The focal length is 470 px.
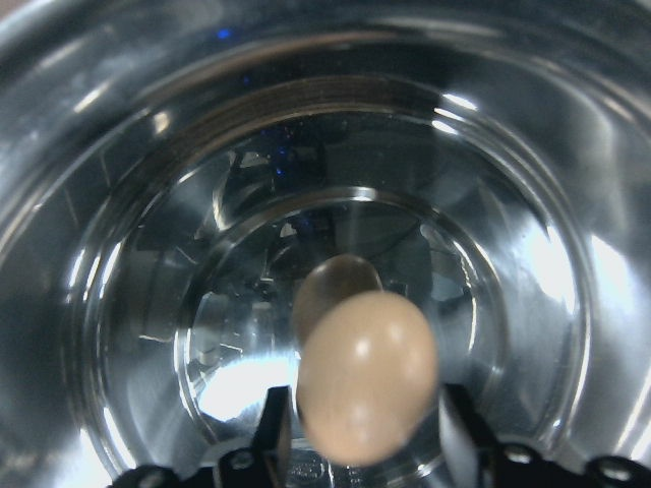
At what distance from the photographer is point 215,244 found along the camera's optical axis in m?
0.19

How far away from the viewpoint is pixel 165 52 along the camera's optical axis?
0.12m

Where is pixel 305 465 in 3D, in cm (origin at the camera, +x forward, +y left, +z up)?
(18.3, 0.9, -8.6)

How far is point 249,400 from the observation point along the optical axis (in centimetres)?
18.3

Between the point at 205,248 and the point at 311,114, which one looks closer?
the point at 311,114

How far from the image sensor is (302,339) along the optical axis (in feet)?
0.54

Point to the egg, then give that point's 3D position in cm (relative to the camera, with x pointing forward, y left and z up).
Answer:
[367, 375], at (13.5, -1.1, -3.8)

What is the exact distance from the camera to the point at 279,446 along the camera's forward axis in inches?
4.67

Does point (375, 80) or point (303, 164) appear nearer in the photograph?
point (375, 80)

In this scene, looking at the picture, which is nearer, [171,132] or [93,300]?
[171,132]

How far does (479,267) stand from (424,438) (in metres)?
0.08

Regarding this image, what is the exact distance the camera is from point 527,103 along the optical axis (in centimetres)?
14.9

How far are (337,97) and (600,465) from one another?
4.88 inches

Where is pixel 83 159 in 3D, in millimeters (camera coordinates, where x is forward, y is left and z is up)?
(137, 72, 24)

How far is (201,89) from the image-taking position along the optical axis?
137 millimetres

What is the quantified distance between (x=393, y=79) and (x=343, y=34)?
2.4 cm

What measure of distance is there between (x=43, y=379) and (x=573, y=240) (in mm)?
195

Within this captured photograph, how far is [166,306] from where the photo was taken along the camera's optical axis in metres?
0.18
